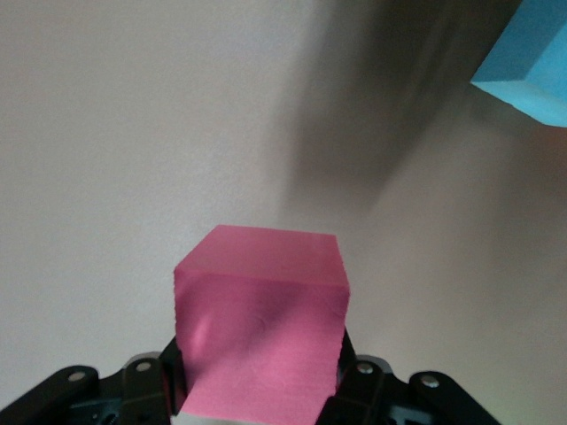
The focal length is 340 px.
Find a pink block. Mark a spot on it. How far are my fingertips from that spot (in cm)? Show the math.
Where the fingertips would meet: pixel (264, 346), depth ≈ 16.4 cm
Pink block: pixel (262, 292), depth ≈ 11.4 cm
Forward = object depth − fingertip depth = 11.4 − 16.4 = -5.0 cm
Right of the fingertips ≈ 0.2 cm
Down from the fingertips ≈ -3.7 cm
Distance = √(forward² + right² + down²) = √((-5.0)² + 0.2² + (-3.7)²) = 6.2 cm
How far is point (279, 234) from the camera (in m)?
0.172
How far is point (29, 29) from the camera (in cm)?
22.3
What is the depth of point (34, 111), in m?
0.241
